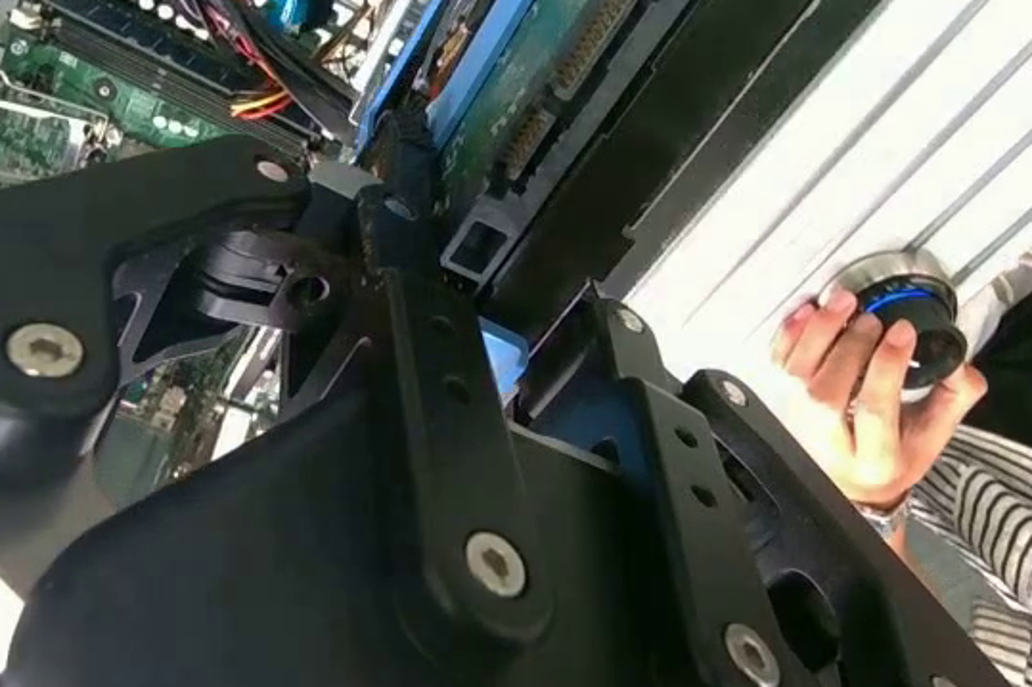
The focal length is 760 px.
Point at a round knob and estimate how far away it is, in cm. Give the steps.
Location: (904, 303)
Opposite edges: (871, 253), (950, 375)
Apparent size = √((950 - 871)² + (375 - 253)²) = 145 px
Real size ≈ 7.6 cm
Distance from the camera = focal length · real size / apparent size = 760 · 7.6 / 145 = 39.8 cm
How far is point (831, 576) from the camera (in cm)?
9.1
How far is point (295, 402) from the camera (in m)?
0.10
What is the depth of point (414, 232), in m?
0.12
